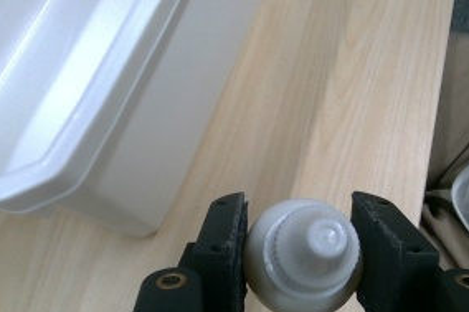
Input: If the bin seen at (83, 124) were nudged away from the picture's centre line, which way would it travel, right or left?
Output: left
Input: Which half of the photo would you search to find the part of the bin seen at (83, 124), right or left?
Output: left
